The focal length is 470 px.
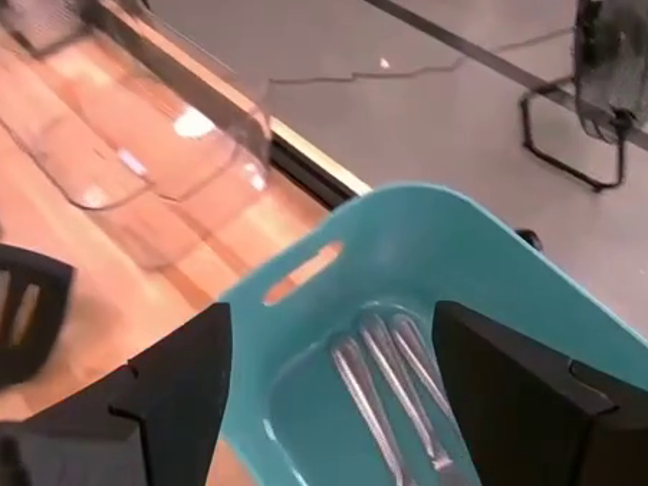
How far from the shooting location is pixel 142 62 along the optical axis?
51.4 cm

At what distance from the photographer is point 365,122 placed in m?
1.653

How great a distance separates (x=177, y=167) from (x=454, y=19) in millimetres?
1880

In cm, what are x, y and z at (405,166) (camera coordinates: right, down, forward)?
(26.7, -25.4, 154.6)

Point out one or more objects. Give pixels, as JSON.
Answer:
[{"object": "clear plastic bin", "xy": [115, 138]}]

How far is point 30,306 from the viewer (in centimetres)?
33.1

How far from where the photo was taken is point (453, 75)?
1776mm

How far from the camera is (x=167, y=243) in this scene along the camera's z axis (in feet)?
1.295

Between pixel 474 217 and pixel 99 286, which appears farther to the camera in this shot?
pixel 99 286

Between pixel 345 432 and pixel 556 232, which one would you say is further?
pixel 556 232

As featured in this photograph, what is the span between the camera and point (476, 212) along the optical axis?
0.267m

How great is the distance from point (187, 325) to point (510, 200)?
151.7cm

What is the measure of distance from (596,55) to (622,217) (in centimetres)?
47.9

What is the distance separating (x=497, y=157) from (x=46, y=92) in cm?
138.8

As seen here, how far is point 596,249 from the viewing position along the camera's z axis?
138.0 centimetres

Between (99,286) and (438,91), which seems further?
(438,91)

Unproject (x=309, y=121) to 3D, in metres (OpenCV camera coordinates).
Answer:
(-0.054, -0.435, 1.658)

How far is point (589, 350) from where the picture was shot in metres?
0.259
